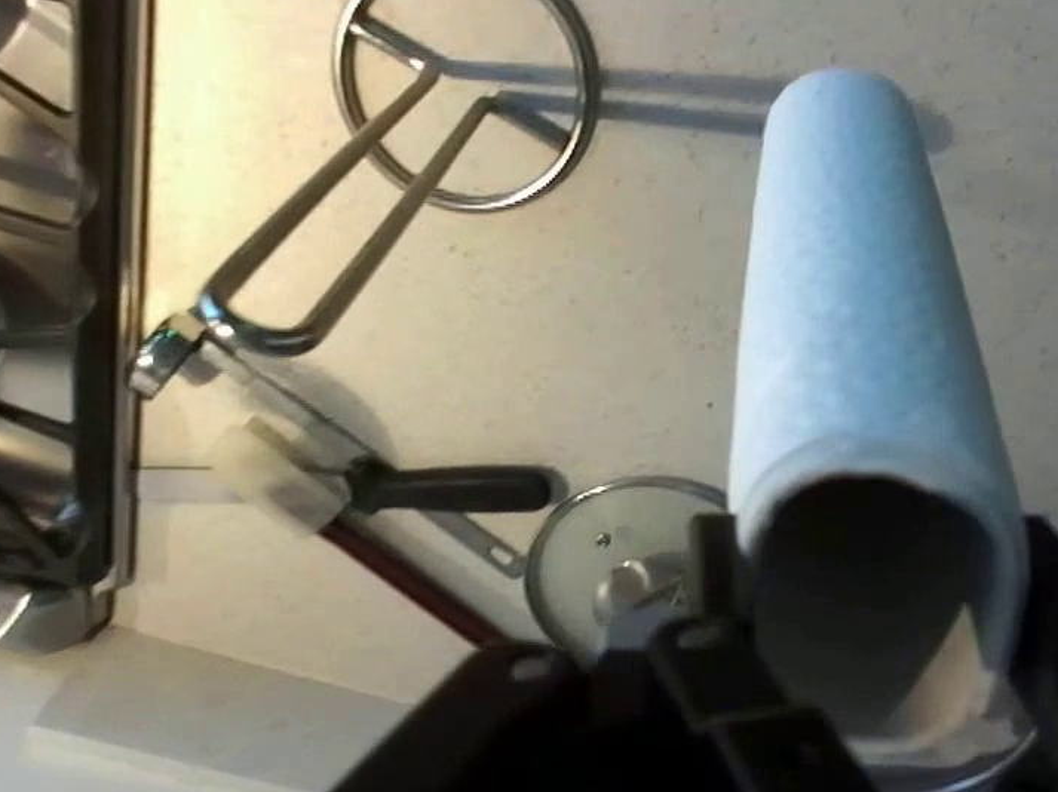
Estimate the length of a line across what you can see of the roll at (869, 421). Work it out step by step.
Physical span ≈ 4.3 cm
Opposite edges: (730, 453), (992, 394)
Span in pixels = √((992 − 730)² + (453 − 394)²) = 269 px
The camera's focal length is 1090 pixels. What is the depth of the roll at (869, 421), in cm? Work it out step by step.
Distance = focal length × physical span ÷ span in pixels = 1090 × 4.3 ÷ 269 = 17.4 cm
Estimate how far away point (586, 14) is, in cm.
55.2
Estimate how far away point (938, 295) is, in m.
0.19
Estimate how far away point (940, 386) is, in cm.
16.5
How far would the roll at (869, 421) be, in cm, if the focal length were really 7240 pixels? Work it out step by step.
Distance = focal length × physical span ÷ span in pixels = 7240 × 4.3 ÷ 269 = 115.7 cm
